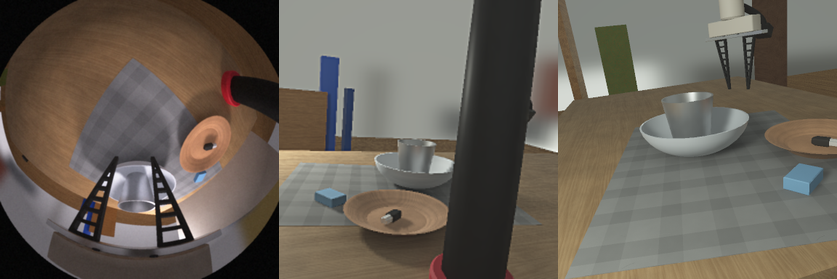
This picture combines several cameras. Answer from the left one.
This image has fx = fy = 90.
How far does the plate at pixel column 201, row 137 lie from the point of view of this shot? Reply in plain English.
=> The image puts the plate at pixel column 201, row 137 at a depth of 191 mm.
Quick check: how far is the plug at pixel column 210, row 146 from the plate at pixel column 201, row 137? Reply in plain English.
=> The vector from the plug at pixel column 210, row 146 to the plate at pixel column 201, row 137 has a length of 34 mm.
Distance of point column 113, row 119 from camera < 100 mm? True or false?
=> False.
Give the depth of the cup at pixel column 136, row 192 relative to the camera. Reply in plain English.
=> The cup at pixel column 136, row 192 lies at roughly 174 mm from the camera.
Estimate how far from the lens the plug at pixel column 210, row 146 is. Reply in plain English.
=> Seen from the camera, the plug at pixel column 210, row 146 lies at a depth of 189 mm.
